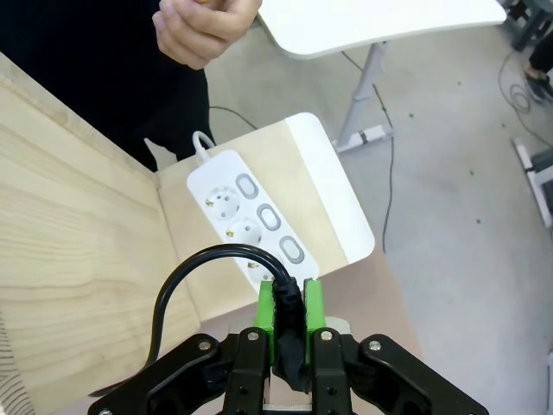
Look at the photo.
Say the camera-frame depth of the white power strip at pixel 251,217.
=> 330 mm
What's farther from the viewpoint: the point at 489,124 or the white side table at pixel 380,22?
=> the point at 489,124
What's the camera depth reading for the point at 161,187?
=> 381 mm
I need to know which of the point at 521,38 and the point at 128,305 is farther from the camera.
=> the point at 521,38
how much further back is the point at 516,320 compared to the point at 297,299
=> 1078 mm
